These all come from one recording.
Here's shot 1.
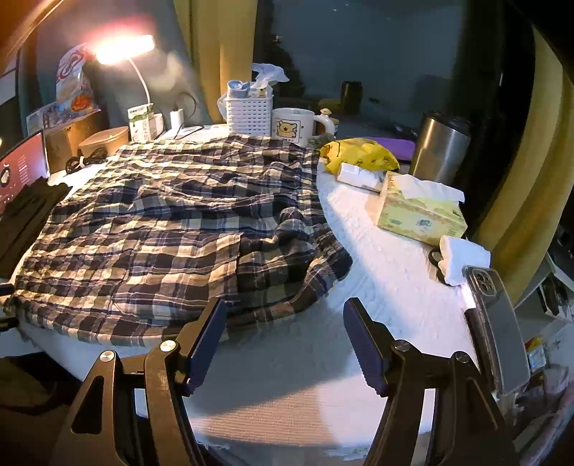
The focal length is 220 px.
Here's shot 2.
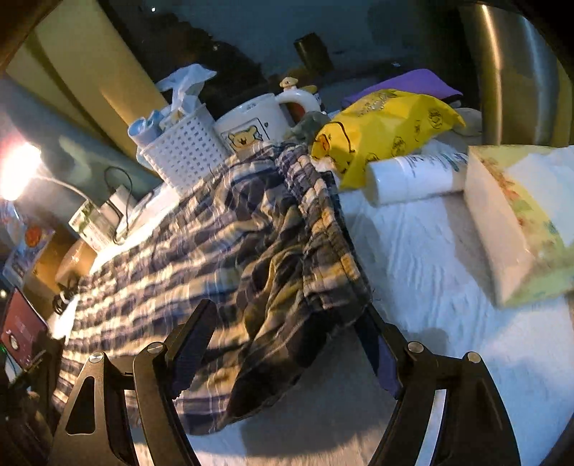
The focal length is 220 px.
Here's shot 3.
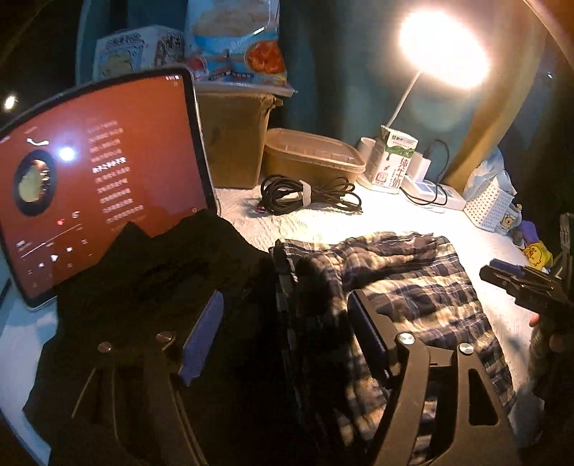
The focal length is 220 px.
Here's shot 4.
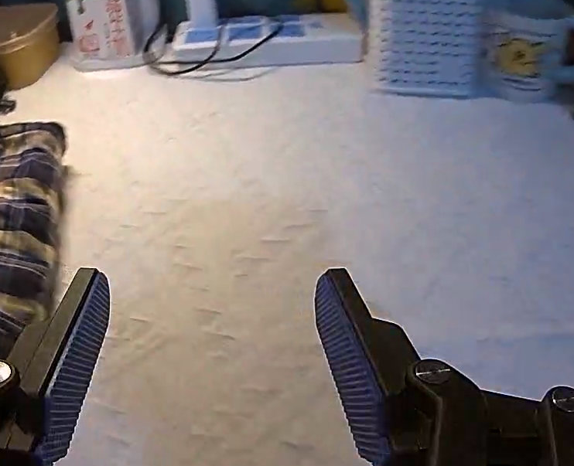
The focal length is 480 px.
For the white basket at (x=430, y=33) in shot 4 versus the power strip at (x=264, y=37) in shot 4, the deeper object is the power strip.
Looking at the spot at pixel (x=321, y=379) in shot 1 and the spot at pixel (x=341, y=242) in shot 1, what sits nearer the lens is the spot at pixel (x=321, y=379) in shot 1.
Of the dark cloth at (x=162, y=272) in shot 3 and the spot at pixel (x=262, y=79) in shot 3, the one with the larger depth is the spot at pixel (x=262, y=79) in shot 3.
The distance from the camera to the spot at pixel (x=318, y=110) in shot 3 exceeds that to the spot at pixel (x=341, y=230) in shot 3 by 85 millimeters.
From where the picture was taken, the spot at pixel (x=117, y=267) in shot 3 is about 133 millimeters away.
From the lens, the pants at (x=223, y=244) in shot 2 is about 170 millimeters away.
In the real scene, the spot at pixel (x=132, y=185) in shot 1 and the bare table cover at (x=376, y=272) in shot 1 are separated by 358 millimeters, point to point.
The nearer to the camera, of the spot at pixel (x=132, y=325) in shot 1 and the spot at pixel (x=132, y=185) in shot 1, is the spot at pixel (x=132, y=325) in shot 1.
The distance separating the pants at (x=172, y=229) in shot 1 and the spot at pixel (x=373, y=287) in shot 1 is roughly 238 millimeters.
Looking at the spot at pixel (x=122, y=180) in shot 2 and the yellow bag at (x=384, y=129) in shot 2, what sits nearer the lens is the yellow bag at (x=384, y=129) in shot 2.
